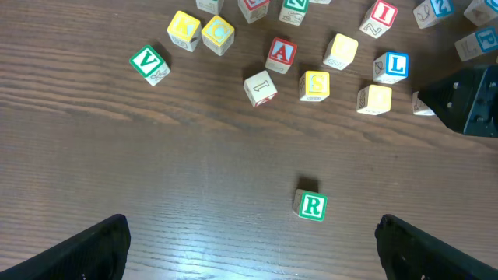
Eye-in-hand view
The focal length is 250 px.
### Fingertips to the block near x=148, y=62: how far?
260 millimeters

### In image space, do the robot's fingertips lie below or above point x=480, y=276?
Above

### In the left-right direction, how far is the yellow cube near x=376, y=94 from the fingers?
Right: 155 millimeters

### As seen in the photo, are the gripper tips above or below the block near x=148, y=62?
Below

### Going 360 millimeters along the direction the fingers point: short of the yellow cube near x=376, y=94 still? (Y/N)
N

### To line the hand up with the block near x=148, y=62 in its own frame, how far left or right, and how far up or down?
Left: 119 millimeters and up: 25 millimeters

